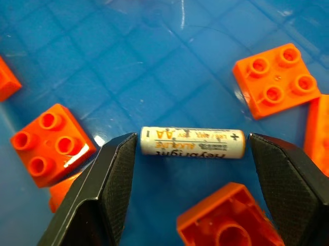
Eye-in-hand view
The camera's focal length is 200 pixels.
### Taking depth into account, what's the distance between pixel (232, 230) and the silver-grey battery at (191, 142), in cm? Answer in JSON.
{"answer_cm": 4.1}

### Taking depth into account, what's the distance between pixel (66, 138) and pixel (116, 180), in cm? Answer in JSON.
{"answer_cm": 4.6}

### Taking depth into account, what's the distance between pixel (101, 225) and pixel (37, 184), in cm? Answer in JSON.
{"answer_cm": 5.4}

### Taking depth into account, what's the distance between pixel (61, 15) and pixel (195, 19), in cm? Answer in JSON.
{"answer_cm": 9.3}

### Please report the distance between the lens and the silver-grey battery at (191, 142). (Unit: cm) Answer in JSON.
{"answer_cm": 9.9}

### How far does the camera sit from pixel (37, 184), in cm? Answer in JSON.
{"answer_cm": 9.6}

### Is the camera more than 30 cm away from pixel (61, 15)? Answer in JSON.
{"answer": false}

